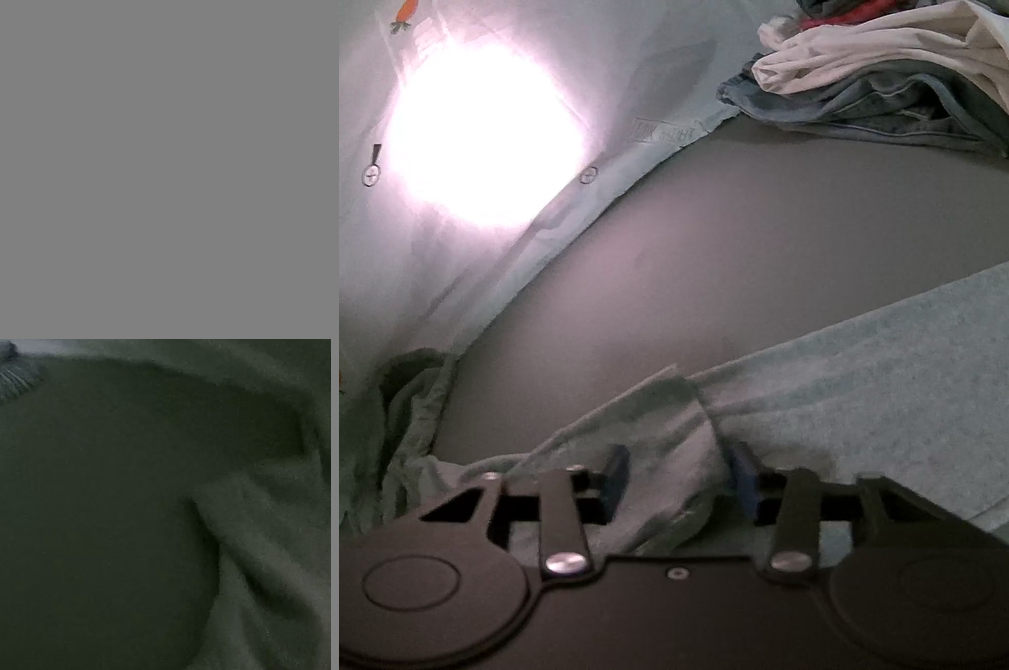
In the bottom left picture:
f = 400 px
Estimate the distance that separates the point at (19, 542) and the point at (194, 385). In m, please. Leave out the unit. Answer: 0.297
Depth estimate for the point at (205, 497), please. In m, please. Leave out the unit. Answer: 0.265
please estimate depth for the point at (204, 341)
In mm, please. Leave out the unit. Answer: 443
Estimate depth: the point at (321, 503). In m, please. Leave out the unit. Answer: 0.285
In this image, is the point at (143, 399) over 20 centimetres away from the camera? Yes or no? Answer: Yes
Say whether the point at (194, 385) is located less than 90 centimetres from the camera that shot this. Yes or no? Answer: Yes
